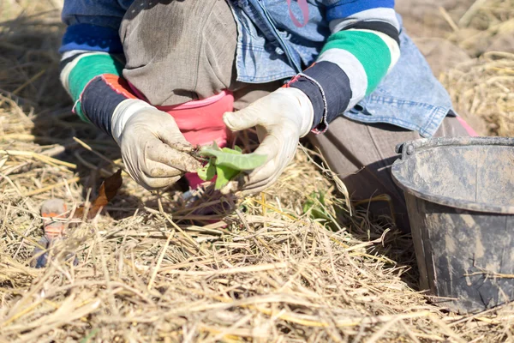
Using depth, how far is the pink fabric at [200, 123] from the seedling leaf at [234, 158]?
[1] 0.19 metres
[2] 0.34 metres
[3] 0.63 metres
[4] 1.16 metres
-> 2
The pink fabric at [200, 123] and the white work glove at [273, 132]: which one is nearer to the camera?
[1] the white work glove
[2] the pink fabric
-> 1
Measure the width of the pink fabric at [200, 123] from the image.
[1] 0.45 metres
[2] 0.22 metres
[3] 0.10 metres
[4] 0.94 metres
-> 3
